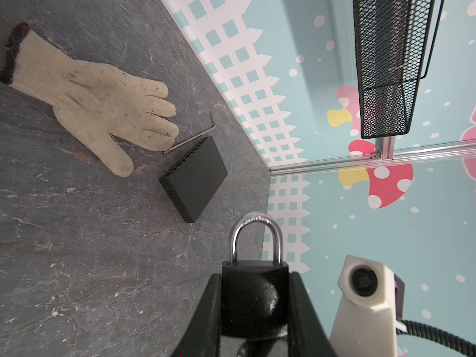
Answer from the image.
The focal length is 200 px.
**Question:** For the black box at pixel (x=191, y=182), is its width over 4 centimeters?
**Answer:** Yes

**Question:** For my depth test, please say which of the padlock at pixel (x=255, y=290) and the black box at pixel (x=191, y=182) is the farther object.
**Answer:** I'd go with the black box.

**Question:** Not the length, the width: how wide is the padlock at pixel (x=255, y=290)?
**Answer:** About 2.9 centimeters across.

